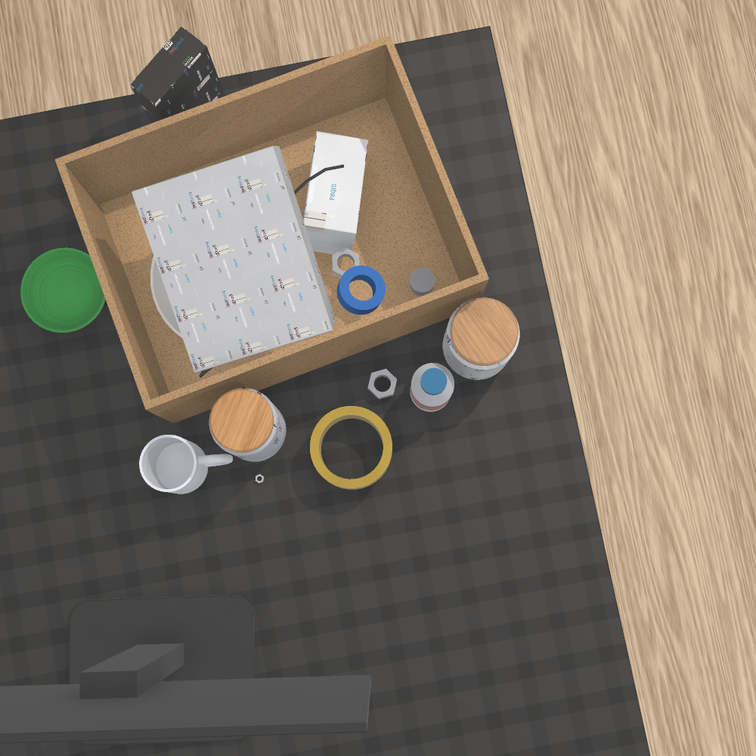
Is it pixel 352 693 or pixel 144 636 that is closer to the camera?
pixel 352 693

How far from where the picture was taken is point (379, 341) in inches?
56.48

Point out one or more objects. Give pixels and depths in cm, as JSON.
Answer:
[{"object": "box", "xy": [235, 258], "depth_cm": 127.7}, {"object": "nut", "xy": [386, 375], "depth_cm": 144.0}]

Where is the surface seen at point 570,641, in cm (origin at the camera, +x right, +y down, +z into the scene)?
(23.0, 31.5, 141.6)

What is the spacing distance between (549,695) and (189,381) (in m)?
0.575

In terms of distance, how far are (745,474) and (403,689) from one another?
3.846 feet

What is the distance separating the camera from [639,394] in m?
2.357

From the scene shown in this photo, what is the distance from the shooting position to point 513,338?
4.399 ft

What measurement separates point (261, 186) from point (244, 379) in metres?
0.221

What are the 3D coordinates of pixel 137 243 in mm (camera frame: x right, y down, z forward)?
(-299, -168, 1476)

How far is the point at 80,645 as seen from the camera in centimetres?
140.9

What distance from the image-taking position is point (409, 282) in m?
1.468

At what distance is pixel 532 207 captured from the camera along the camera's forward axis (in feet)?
7.893

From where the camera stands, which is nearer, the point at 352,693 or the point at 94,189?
the point at 352,693

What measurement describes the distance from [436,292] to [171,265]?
0.288 m

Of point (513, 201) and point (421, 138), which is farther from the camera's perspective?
point (513, 201)

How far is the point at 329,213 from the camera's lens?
1384mm

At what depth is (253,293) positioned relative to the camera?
50.53 inches
